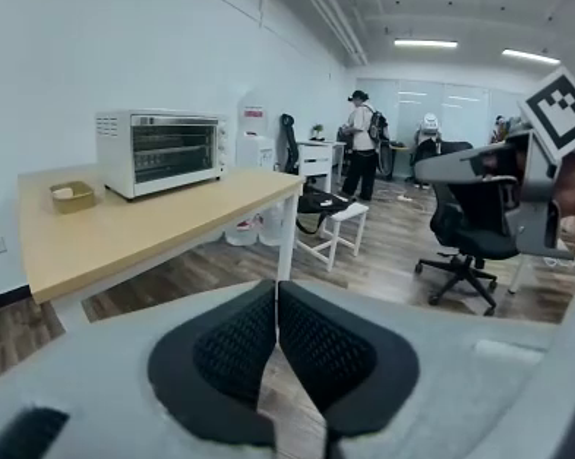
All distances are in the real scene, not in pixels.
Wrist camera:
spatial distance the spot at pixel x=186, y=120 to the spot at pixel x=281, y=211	1.2 m
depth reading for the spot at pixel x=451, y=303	1.4 m
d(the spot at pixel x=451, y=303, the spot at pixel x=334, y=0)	3.5 m
